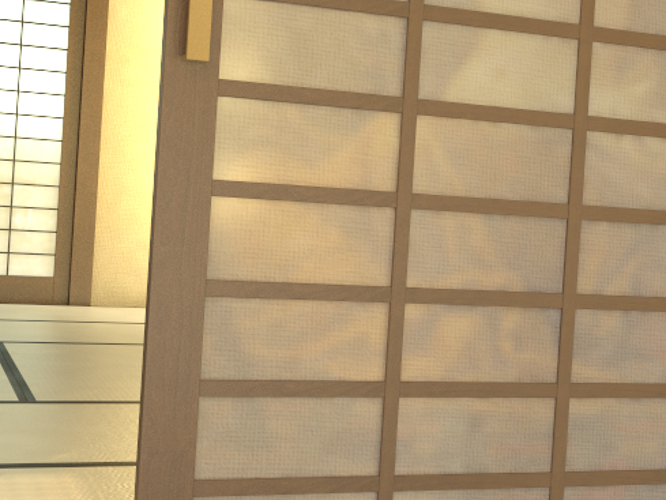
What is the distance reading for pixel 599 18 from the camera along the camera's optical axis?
2.42 m

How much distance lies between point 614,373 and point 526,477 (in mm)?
284

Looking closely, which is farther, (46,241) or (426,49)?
(46,241)

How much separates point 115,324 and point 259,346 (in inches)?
191

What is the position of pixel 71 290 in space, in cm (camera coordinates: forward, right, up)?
(800, -171, -27)

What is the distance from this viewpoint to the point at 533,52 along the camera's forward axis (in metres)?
2.37

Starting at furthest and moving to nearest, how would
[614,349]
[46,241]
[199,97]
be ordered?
1. [46,241]
2. [614,349]
3. [199,97]

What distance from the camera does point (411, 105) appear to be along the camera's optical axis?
229 centimetres

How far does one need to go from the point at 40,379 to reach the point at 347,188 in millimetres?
2863

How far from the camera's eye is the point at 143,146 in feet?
26.7

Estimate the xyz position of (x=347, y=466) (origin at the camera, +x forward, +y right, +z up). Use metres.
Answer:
(2.29, 0.03, -0.41)

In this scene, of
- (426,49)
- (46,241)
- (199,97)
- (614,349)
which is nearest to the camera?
(199,97)

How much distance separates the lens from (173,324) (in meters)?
2.16

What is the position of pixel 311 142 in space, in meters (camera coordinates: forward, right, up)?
(2.23, -0.04, 0.20)

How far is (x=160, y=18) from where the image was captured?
814 centimetres

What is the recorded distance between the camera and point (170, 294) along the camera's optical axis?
2152mm

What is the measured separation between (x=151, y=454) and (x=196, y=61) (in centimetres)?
70

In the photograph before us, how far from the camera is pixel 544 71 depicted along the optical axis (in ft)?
7.82

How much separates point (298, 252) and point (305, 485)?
0.43 metres

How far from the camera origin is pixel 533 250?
7.86 ft

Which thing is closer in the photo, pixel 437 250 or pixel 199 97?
pixel 199 97

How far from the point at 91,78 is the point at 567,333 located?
6.06 meters

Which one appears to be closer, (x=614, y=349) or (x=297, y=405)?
(x=297, y=405)
